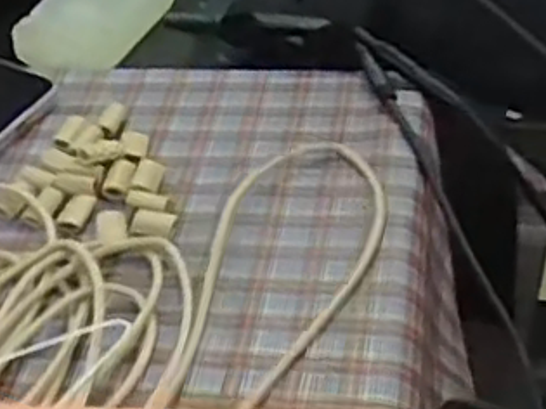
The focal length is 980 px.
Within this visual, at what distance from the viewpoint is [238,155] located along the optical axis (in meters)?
0.503

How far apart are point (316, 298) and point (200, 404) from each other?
2.69 inches

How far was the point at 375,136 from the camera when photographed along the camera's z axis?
497mm

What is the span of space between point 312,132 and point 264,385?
0.155 metres

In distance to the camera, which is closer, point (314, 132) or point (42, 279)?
point (42, 279)

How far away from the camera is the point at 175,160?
50.6 centimetres

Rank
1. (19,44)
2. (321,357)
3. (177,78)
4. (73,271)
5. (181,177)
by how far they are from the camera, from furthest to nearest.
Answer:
(19,44) → (177,78) → (181,177) → (73,271) → (321,357)

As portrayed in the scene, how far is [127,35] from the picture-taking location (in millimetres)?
652

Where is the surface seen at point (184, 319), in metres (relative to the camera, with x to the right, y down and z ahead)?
(-0.038, 0.050, 0.429)

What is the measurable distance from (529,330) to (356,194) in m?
0.212

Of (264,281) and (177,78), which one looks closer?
(264,281)

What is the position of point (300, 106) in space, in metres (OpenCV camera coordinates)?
(0.015, -0.052, 0.524)

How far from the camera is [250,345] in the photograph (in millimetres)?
416

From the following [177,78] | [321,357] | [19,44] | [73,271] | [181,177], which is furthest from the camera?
[19,44]

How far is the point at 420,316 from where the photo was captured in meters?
0.419

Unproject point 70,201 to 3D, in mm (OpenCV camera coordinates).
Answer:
(-99, -1, 486)

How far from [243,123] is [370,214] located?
98 millimetres

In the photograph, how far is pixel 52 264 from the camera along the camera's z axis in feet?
1.487

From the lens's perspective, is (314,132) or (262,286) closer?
(262,286)

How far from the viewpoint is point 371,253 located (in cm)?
44.1

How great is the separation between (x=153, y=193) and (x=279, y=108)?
91 millimetres

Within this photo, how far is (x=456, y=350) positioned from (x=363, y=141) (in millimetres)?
114
